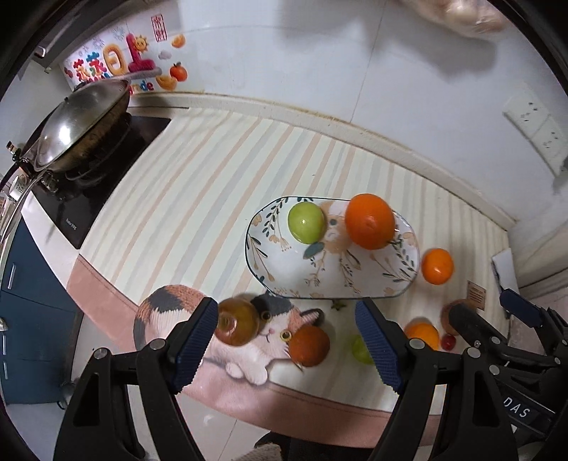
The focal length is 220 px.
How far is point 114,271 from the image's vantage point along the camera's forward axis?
0.987ft

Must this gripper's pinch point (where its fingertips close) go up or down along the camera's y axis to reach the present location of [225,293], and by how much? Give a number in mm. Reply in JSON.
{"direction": "down", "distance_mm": 42}

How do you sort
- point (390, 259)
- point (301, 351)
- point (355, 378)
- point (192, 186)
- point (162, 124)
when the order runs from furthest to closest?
point (162, 124) → point (192, 186) → point (390, 259) → point (355, 378) → point (301, 351)

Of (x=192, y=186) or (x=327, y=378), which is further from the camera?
(x=192, y=186)

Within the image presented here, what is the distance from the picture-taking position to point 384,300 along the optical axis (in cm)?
30.7

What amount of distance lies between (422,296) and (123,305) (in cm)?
51.0

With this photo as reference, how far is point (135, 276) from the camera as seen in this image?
0.989 feet

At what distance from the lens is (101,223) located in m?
0.334

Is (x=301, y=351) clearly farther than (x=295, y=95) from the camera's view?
No

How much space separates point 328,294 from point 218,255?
174 millimetres

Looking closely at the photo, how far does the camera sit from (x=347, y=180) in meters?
0.390

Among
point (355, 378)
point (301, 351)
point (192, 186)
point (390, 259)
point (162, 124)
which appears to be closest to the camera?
point (301, 351)

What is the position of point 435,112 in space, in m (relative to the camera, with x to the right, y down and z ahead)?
(0.275, -0.236, 0.276)

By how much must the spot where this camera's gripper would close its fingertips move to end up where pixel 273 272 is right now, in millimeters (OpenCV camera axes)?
(-17, 11, 176)

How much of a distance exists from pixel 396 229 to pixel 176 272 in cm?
36.7

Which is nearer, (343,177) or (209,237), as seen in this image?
(209,237)

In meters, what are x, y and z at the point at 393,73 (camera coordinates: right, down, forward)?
(0.183, -0.284, 0.255)

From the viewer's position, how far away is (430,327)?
25.2 centimetres

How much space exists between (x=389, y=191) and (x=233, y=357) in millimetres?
398

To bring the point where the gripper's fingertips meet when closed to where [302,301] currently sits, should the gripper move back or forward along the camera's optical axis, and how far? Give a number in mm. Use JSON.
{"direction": "forward", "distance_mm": 172}

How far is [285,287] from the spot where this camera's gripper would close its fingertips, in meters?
0.166

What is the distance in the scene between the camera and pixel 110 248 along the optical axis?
12.44 inches

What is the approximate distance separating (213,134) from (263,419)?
54.4 cm

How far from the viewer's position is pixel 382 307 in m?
0.303

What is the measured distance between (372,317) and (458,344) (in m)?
0.372

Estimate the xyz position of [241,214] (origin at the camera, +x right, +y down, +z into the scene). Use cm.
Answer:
(-7.3, -4.3, 35.2)

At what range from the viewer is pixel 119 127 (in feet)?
1.120
